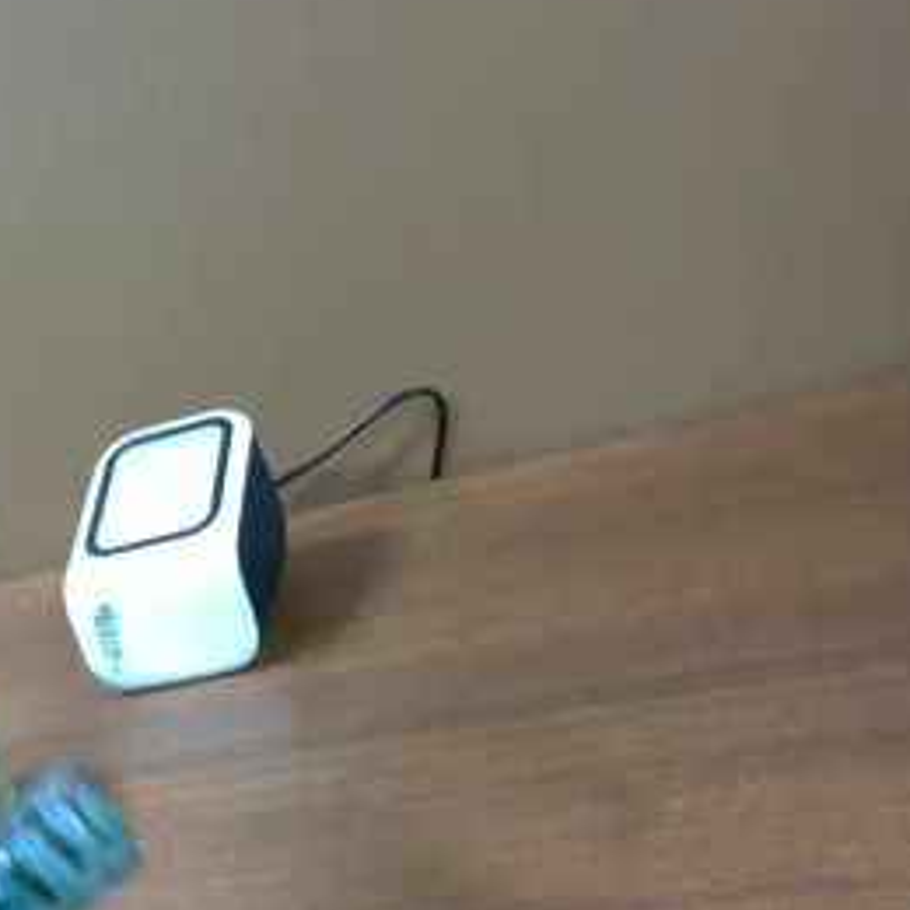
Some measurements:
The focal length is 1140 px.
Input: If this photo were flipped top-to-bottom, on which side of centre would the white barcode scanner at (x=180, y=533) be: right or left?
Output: left
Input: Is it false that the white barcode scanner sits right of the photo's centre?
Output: yes
